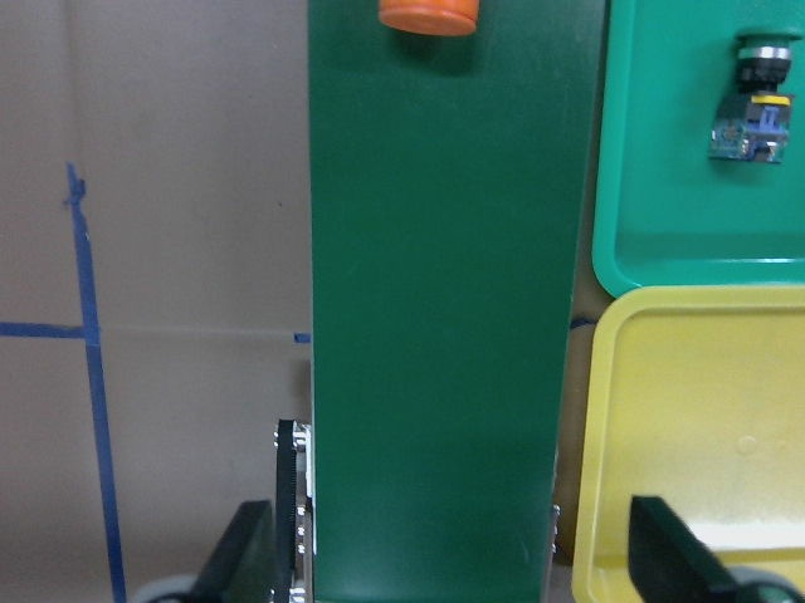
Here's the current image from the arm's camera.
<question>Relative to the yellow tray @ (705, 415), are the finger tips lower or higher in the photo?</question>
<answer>The finger tips are lower in the photo.</answer>
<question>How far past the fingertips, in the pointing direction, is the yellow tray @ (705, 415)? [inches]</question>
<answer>About 10.4 inches along the axis.</answer>
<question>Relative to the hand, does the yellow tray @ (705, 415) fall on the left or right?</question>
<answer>It's right for the yellow tray @ (705, 415).</answer>
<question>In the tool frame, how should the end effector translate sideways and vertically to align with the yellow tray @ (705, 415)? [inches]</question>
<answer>The gripper should go 8.2 inches right and 2.0 inches down.</answer>
